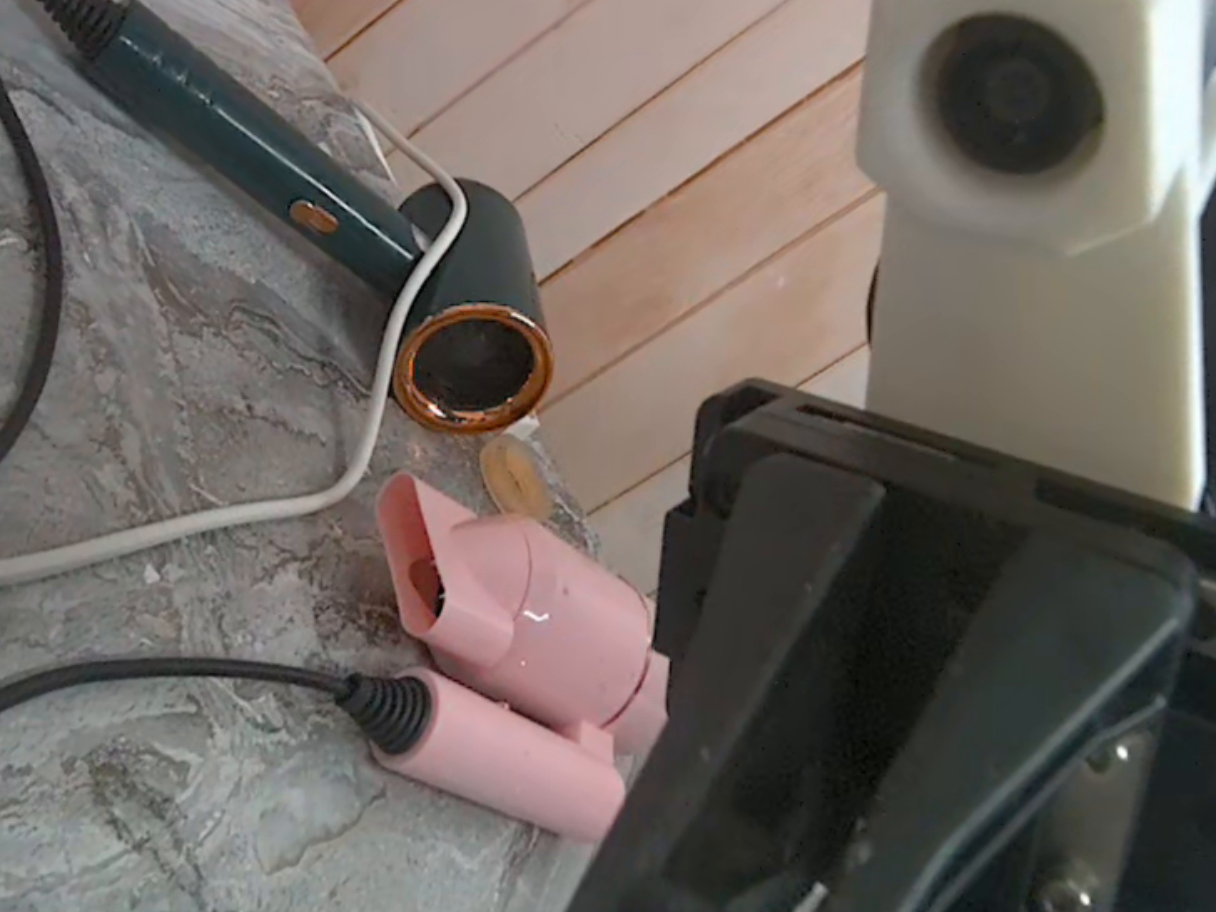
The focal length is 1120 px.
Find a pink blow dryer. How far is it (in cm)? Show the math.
Location: (511, 732)
Edges: (452, 792), (549, 532)
Size in the image = √((549 − 452)² + (792 − 532)²) = 278 px
Physical size ≈ 9.6 cm
Distance from the camera = focal length × physical size ÷ size in the image = 1120 × 9.6 ÷ 278 = 38.7 cm
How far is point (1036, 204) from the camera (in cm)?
12.4
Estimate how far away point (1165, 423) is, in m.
0.145
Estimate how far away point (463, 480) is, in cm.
54.4
